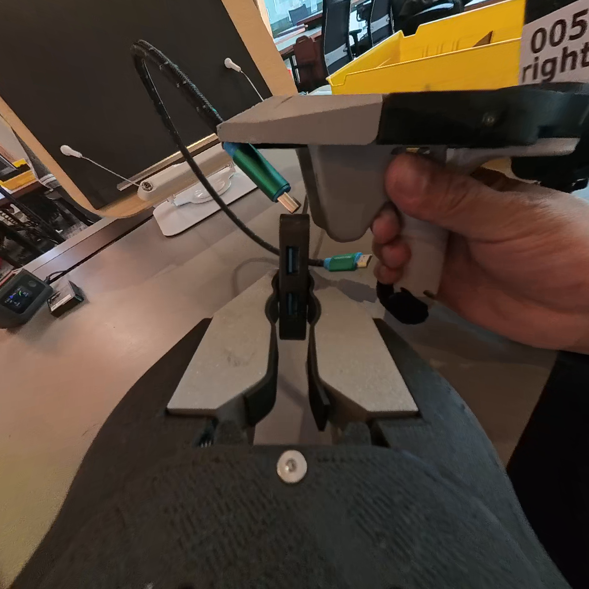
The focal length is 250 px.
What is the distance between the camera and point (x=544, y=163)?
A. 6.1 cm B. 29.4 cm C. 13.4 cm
C
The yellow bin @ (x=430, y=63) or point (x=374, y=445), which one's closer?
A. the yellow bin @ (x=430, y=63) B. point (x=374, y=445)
B
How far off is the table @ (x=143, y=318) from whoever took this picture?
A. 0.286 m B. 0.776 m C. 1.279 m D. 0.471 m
A
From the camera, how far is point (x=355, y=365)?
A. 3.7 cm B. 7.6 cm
B
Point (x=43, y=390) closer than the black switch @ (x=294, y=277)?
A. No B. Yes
A
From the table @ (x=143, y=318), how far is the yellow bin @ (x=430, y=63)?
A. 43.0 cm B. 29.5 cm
A
